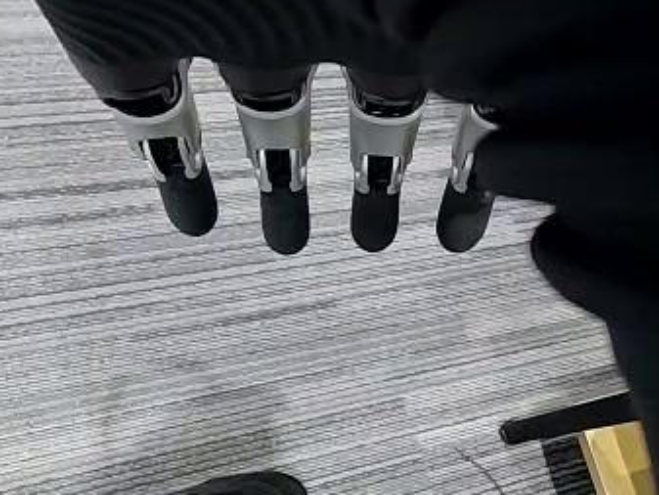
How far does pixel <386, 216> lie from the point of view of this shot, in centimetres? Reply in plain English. Pixel <386, 216> appears at a camera distance of 19.7 centimetres.
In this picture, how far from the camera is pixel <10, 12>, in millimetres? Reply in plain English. The distance between the lens and pixel <10, 12> is 670 millimetres.
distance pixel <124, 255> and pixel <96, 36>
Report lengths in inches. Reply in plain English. Pixel <96, 36> lies at a distance from pixel <124, 255> of about 20.2 inches.
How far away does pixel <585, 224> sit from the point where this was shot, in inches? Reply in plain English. Relative to the camera, pixel <585, 224> sits at a depth of 2.6 inches.
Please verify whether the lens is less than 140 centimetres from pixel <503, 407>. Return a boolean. True
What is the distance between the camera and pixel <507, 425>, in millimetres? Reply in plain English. The camera is separated from pixel <507, 425> by 591 millimetres.
